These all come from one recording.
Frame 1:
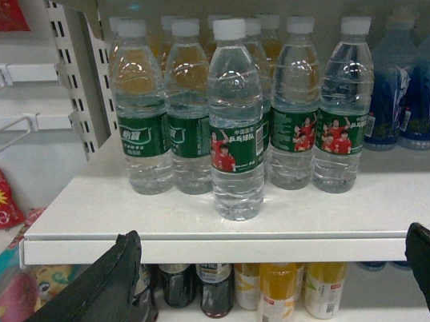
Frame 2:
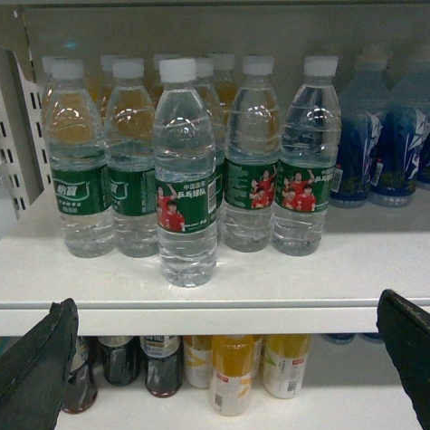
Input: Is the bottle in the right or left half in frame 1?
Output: right
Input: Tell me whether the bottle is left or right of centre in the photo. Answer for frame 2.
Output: right
